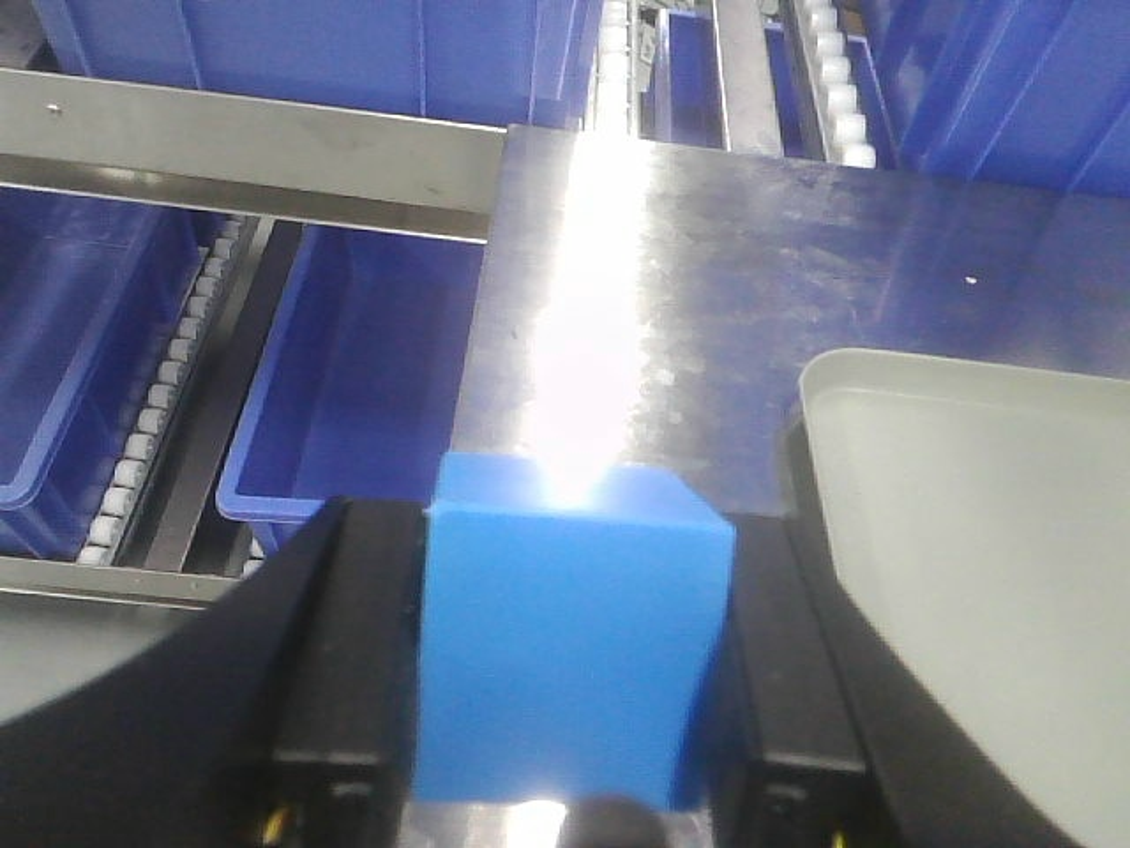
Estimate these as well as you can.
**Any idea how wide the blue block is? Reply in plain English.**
roughly 3.3 cm

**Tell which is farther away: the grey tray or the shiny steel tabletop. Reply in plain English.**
The shiny steel tabletop, by depth.

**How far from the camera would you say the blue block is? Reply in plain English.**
It's roughly 9.6 cm from the lens.

